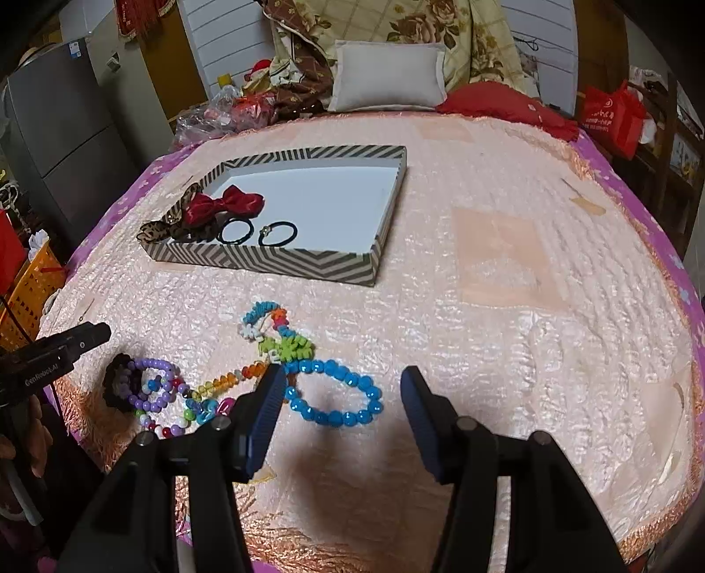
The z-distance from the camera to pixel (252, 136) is 62 cm.
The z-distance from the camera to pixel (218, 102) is 79 cm.
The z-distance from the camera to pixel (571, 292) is 18 cm.
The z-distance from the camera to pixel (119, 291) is 30 cm.
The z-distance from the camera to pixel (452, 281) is 21 cm.
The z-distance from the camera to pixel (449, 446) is 7 cm.
